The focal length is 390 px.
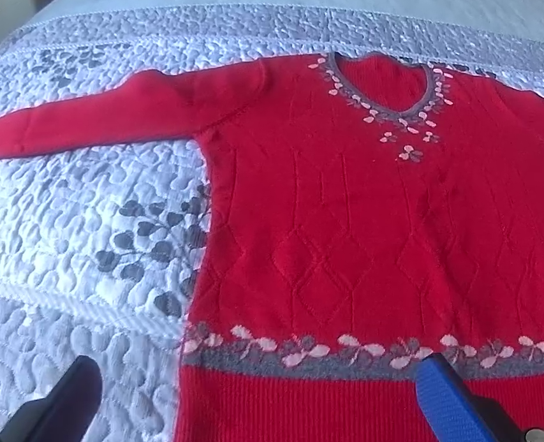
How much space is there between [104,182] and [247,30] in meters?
0.398

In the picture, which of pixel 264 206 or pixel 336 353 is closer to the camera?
pixel 336 353

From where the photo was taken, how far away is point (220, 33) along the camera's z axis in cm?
62.1

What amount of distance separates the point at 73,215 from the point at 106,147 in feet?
0.361

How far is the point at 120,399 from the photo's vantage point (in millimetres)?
246

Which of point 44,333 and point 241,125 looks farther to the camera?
point 241,125

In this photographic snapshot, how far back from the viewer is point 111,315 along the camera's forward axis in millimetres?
290

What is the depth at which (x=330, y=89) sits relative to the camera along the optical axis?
512mm

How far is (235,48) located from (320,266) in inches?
16.46

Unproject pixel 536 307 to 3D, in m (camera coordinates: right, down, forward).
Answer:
(0.240, 0.074, 0.291)

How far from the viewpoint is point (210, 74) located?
1.719 feet

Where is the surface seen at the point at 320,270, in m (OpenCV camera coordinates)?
(0.040, 0.040, 0.318)

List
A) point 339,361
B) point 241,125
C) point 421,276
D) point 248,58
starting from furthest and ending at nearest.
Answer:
1. point 248,58
2. point 241,125
3. point 421,276
4. point 339,361

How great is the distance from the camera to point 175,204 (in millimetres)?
370

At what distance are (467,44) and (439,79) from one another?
181 mm

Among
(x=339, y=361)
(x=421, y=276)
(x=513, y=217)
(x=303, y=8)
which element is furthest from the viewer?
(x=303, y=8)

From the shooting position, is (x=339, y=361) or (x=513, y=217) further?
(x=513, y=217)

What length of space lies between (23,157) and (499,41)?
836 millimetres

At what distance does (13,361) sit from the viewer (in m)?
0.255

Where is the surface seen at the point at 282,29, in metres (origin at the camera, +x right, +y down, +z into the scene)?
(0.020, -0.338, 0.634)

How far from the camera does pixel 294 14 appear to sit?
2.212 feet

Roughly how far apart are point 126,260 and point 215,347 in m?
0.115

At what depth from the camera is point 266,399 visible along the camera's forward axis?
25.1 centimetres
